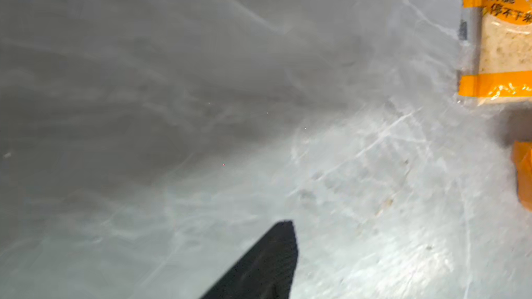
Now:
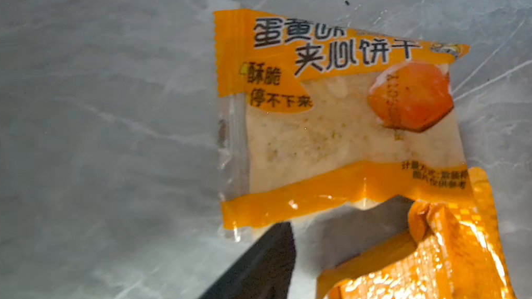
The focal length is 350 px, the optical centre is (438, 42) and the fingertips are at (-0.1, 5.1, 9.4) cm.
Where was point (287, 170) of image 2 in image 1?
[505, 63]
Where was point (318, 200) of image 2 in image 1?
[520, 89]
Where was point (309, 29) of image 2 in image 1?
out of view
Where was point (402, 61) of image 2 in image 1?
out of view
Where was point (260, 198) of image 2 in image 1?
[486, 78]
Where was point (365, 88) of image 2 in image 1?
out of view
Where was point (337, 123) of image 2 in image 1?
out of view
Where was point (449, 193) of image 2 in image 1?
out of view
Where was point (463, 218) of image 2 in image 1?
out of view
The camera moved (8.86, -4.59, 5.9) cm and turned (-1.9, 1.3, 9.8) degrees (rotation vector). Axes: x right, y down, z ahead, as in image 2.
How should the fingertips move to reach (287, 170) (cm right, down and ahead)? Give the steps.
Match in image 1: (505, 63)
Lens distortion: small
Without the rotation = (505, 63) rotated by (1.9, -1.3, -9.8) degrees = (498, 40)
Parallax in x = 498 - 287 = 211 px
Pixels from centre = 498 - 438 = 60 px
Depth = (focal length · move right - pixels from centre · move ahead) / parallax = (350 · 8.86 - 60 · 5.9) / 211 = (3101 - 354) / 211 = 2747 / 211 = 13.0 cm
Right of the camera ≈ -5.6 cm
Down from the camera ≈ 4.4 cm
Offset = (right, down, depth) - fingertips = (-5.6, 4.4, 13.0) - (-0.1, 5.1, 9.4) = (-5.5, -0.7, 3.6) cm
Between the fingers? no
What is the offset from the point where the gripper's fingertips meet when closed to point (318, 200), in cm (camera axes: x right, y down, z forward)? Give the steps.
Match in image 1: (520, 89)
Lens distortion: small
Without the rotation = (520, 89) rotated by (1.9, -1.3, -9.8) degrees = (517, 63)
Parallax in x = 517 - 318 = 199 px
Pixels from centre = 517 - 438 = 79 px
Depth = (focal length · move right - pixels from centre · move ahead) / parallax = (350 · 8.86 - 79 · 5.9) / 199 = (3101 - 466.1) / 199 = 2634.9 / 199 = 13.2 cm
Right of the camera ≈ -4.5 cm
Down from the camera ≈ 5.6 cm
Offset = (right, down, depth) - fingertips = (-4.5, 5.6, 13.2) - (-0.1, 5.1, 9.4) = (-4.4, 0.5, 3.8) cm
Between the fingers? no
